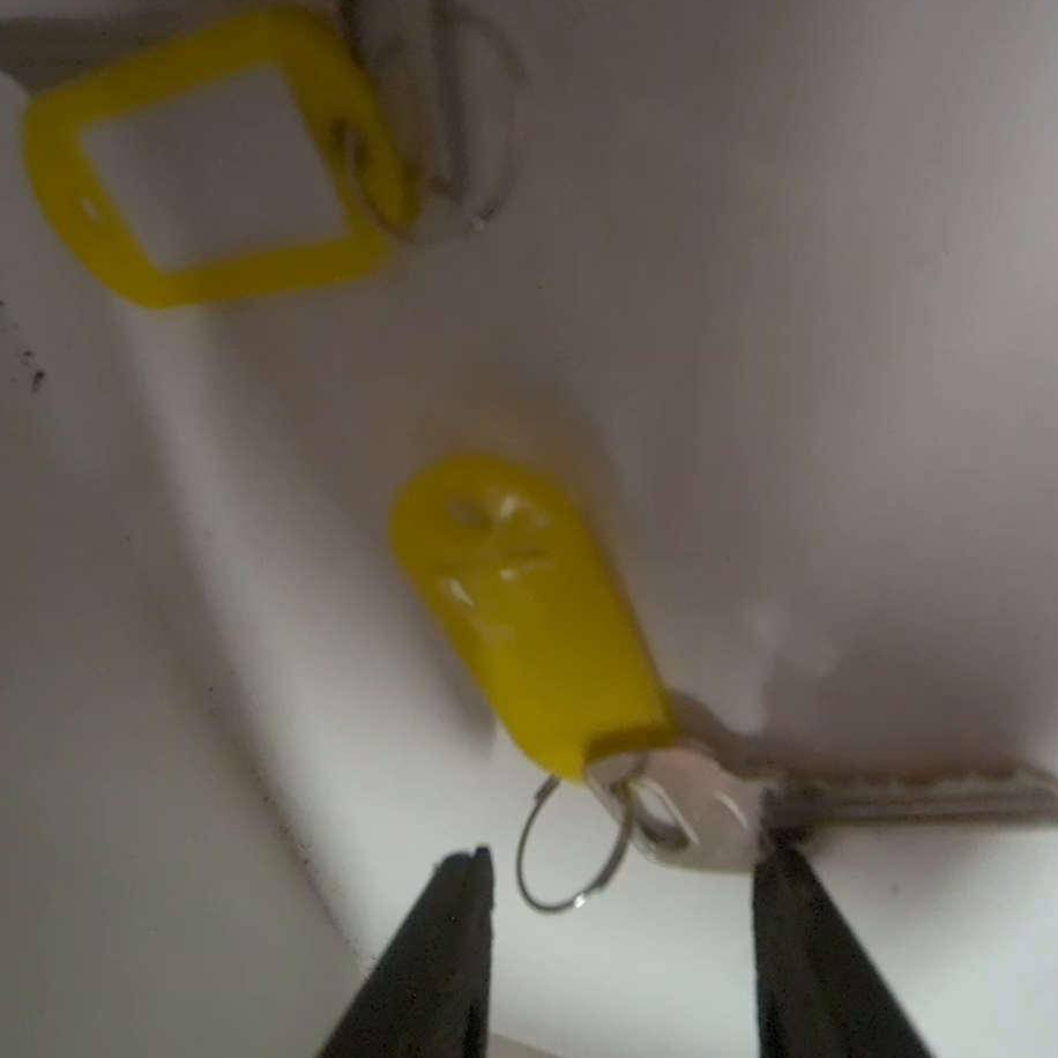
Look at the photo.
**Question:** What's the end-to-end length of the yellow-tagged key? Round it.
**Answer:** 4 centimeters

